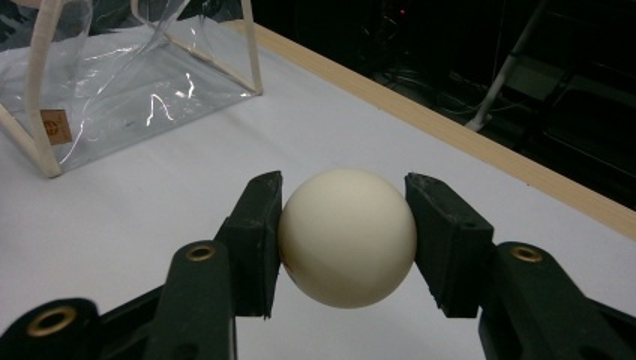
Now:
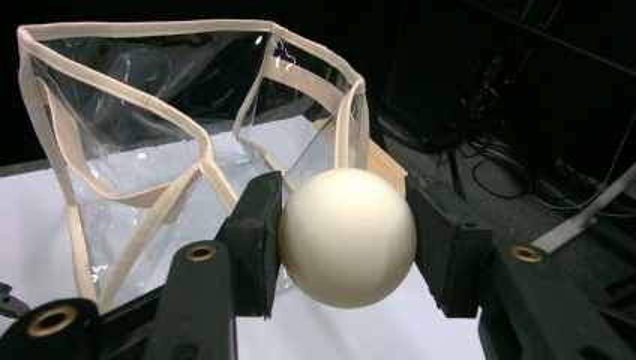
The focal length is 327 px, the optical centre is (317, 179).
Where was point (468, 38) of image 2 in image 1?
out of view
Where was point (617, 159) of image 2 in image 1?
[497, 60]
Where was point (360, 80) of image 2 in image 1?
out of view
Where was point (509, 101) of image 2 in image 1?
[408, 29]
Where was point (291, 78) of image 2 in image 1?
out of view
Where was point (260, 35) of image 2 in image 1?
out of view
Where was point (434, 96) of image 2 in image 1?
[340, 31]
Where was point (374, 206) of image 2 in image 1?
moved
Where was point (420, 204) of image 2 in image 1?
on the gripper
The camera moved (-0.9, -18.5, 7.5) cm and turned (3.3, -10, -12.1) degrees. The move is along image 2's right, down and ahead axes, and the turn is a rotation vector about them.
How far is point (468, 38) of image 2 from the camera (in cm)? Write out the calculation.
Match in image 1: out of view, so can't triangulate
Estimated depth ≈ 127.5 cm
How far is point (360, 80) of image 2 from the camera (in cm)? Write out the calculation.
Match in image 1: out of view, so can't triangulate
Estimated depth ≈ 24.2 cm
